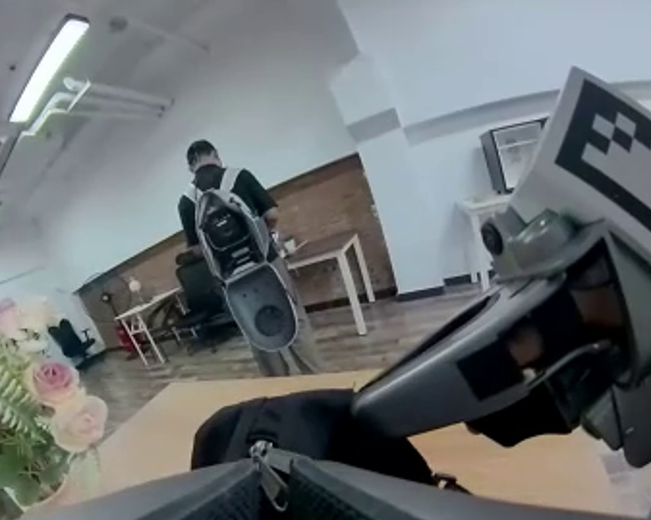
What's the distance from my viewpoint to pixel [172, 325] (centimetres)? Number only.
305
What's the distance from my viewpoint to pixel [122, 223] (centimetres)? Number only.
334
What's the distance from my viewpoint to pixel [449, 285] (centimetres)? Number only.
270
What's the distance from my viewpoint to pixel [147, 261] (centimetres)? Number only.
344
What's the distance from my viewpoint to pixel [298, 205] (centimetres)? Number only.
293
